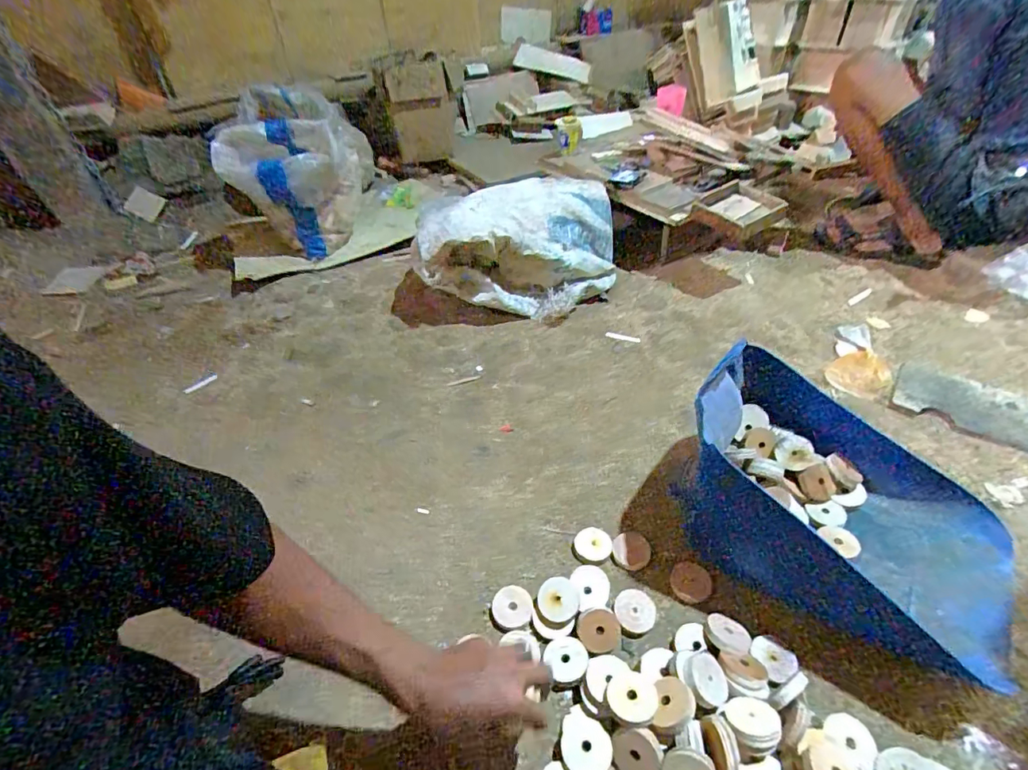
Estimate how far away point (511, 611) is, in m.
0.621
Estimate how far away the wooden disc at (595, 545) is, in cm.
69.3
